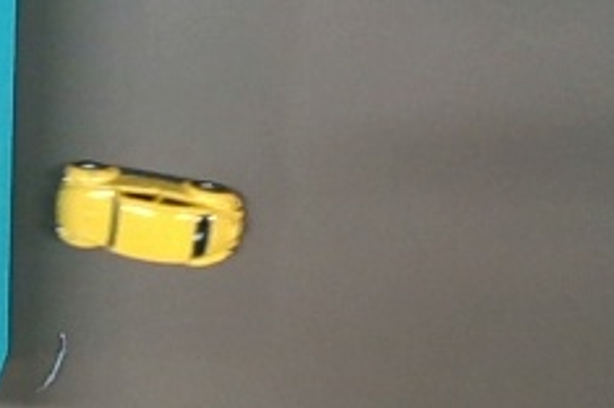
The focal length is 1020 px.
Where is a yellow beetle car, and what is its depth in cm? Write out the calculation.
Location: (142, 215)
Opposite edges: (59, 201), (241, 232)
Span in pixels = sqrt((241 - 59)**2 + (232 - 201)**2) = 185 px
Real span ~ 10.6 cm
Distance = focal length * real span / span in pixels = 1020 * 10.6 / 185 = 58.4 cm
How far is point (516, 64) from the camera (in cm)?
57.1
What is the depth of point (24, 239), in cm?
60.9
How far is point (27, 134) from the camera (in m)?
0.59
